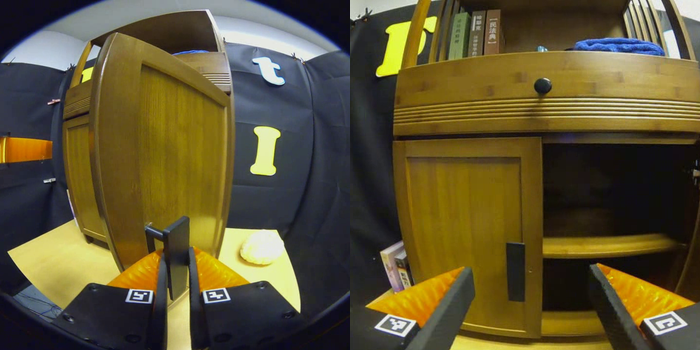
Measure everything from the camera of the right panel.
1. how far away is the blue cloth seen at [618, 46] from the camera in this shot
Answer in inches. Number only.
15.3
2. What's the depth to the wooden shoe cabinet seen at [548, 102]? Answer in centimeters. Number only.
34.5
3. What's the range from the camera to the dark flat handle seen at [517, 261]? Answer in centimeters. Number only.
36.6
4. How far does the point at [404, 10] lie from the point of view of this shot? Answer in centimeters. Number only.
76.3
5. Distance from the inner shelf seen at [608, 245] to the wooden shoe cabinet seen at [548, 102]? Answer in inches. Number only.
12.3
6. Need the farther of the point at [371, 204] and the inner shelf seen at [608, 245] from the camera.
point at [371, 204]
